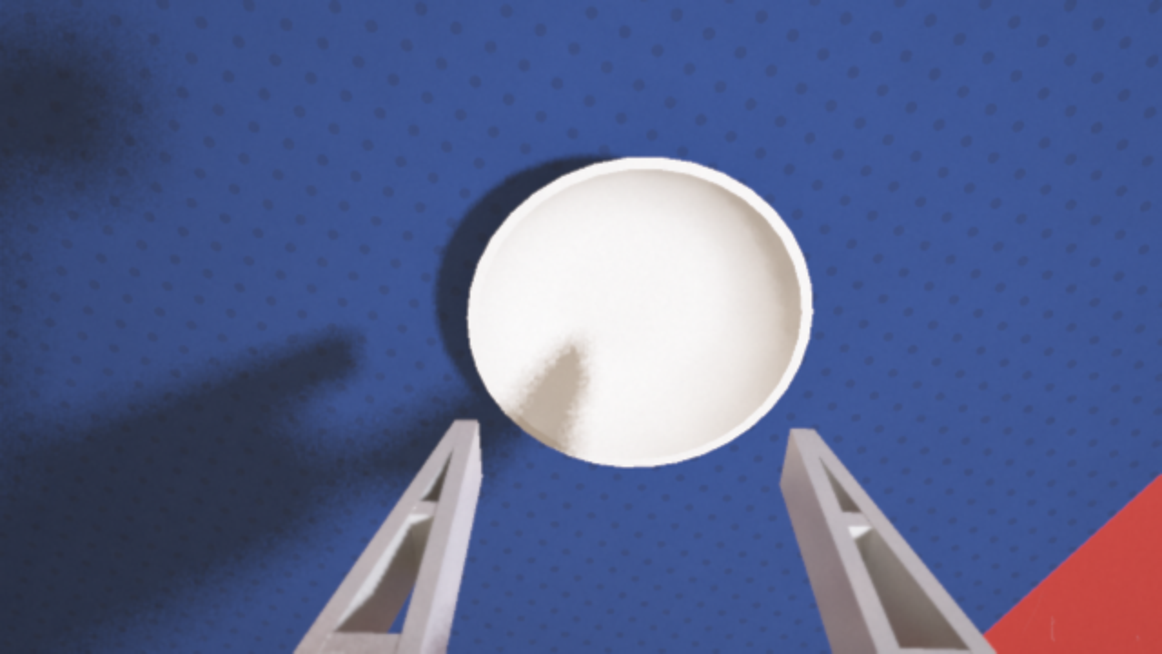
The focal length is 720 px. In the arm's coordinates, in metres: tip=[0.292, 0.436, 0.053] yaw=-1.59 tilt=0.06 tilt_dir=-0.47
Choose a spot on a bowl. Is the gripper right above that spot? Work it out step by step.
Bowl: at (640, 311)
Going straight down, the gripper lands at: (613, 287)
Error right in the image ≈ 0.010 m
Error up in the image ≈ -0.009 m
Image right, in the arm's axes = (cos(yaw), sin(yaw)) = (cos(-1.59), sin(-1.59)) = (-0.019, -1.000)
Image up, in the arm's axes = (-sin(yaw), cos(yaw)) = (1.000, -0.019)
Move = error right * image right + error up * image up = 0.010 * (-0.019, -1.000) + (-0.009) * (1.000, -0.019) = (-0.009, -0.010) m
Target = tip + move = (0.292, 0.436) + (-0.009, -0.010) = (0.283, 0.426) m
Distance to move = sqrt((-0.009)^2 + (-0.010)^2) = 0.013 m
Lined up (within 0.02 m)? 0.013 < 0.02, so yes
